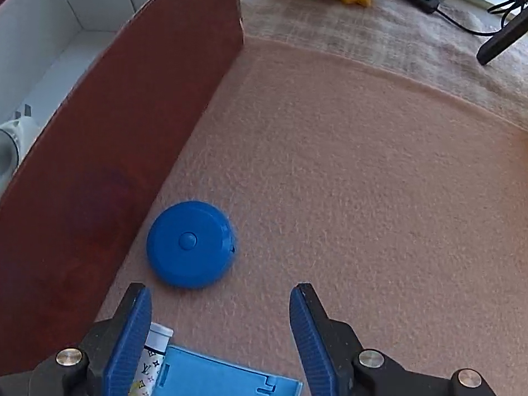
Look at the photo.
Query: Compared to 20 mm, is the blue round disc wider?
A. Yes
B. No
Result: A
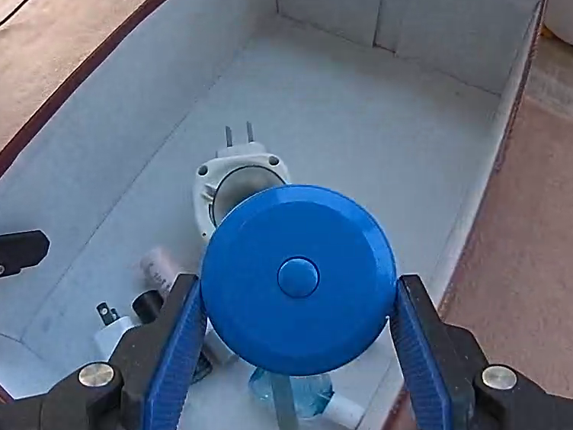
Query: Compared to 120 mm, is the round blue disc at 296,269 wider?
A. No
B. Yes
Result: A
